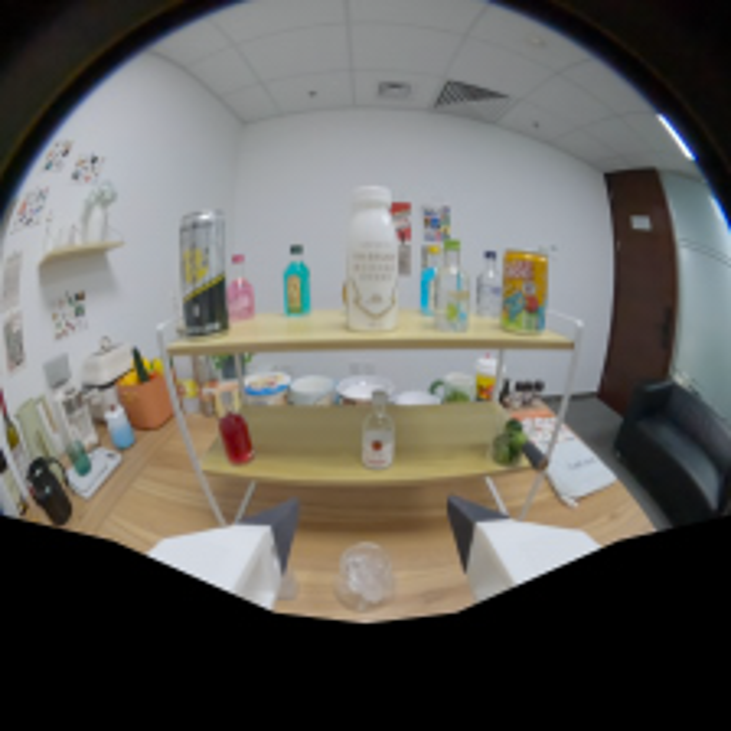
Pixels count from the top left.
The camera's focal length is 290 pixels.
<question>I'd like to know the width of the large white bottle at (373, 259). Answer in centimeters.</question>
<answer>Looks like 4.7 cm.</answer>
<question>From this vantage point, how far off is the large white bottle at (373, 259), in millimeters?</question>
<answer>Roughly 256 mm from the viewpoint.</answer>
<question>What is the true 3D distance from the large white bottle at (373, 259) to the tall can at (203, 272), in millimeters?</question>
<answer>~178 mm</answer>
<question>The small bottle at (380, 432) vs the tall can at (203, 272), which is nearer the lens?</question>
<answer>The tall can, it seems.</answer>
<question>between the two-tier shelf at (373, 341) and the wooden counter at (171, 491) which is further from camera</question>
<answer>It's the wooden counter.</answer>
